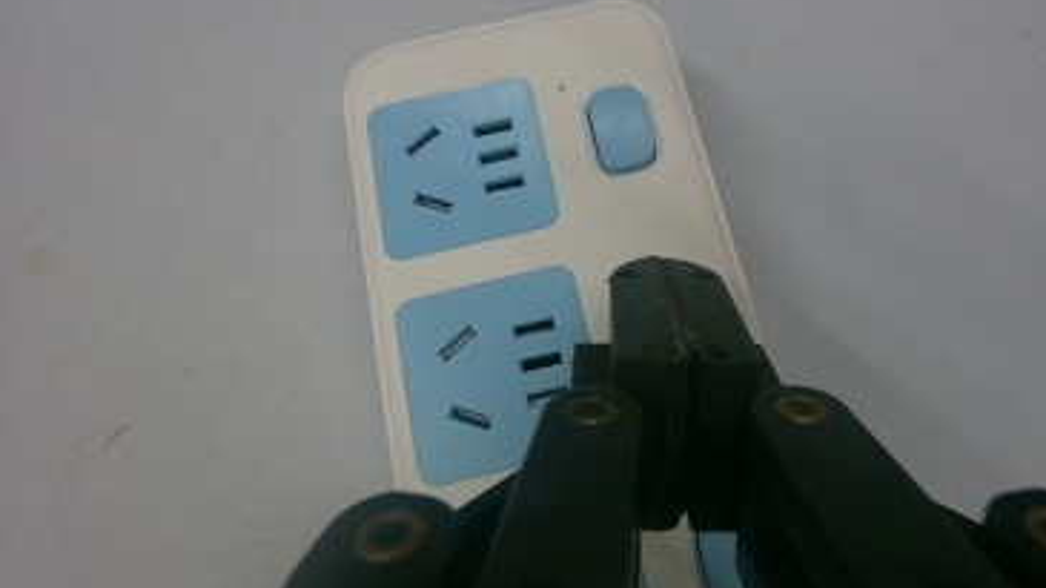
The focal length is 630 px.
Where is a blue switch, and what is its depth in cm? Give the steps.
Pixel: (620, 130)
Endpoints: (595, 136), (650, 121)
Span in pixels = sqrt((650 - 595)^2 + (136 - 121)^2) = 57 px
True span ≈ 1.1 cm
Depth = focal length * true span / span in pixels = 630 * 1.1 / 57 = 12.2 cm
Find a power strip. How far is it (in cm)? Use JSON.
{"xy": [517, 159], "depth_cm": 12.4}
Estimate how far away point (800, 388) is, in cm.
7.5
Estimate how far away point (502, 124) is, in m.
0.126
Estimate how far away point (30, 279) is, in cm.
15.1
